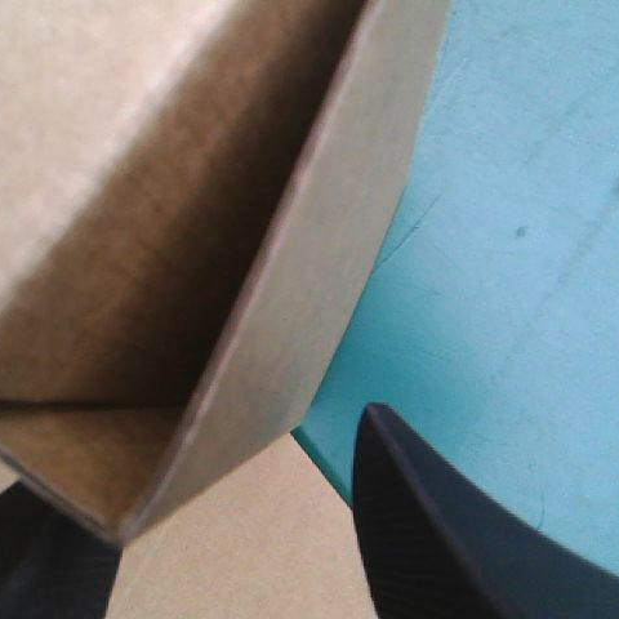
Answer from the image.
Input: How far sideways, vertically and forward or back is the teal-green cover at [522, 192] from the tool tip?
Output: Right by 10.3 cm, up by 2.0 cm and forward by 12.9 cm
